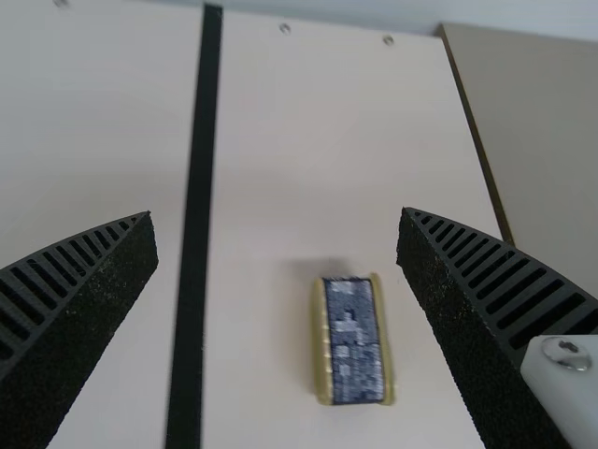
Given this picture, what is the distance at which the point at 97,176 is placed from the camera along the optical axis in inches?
13.29

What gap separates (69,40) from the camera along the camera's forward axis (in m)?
0.395

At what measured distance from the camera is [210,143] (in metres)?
0.372

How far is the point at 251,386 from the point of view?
0.290m

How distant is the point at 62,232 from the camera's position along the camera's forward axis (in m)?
0.312

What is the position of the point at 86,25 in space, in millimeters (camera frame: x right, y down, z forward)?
(-239, -222, 407)

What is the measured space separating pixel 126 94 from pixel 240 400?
1.042ft

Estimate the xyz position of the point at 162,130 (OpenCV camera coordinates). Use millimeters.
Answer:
(-139, -94, 369)

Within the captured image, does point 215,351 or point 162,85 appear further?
point 162,85

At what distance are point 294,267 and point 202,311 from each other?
8.9 cm

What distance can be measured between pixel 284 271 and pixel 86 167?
0.208 metres

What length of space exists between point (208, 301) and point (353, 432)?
0.157m

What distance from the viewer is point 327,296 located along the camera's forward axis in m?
0.288

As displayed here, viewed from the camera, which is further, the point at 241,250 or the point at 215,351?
the point at 241,250

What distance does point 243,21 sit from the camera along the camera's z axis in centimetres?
45.0

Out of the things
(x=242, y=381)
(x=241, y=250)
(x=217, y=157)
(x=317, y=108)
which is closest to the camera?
(x=242, y=381)

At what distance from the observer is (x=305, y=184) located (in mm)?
371

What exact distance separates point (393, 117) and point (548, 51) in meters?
0.300

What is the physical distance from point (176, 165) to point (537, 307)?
33.8cm

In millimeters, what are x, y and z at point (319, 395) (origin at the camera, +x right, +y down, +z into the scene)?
(15, 130, 279)

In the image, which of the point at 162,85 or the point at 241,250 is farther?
the point at 162,85

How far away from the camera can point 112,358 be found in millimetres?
280

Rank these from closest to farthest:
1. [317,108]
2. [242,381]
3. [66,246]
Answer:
[66,246]
[242,381]
[317,108]
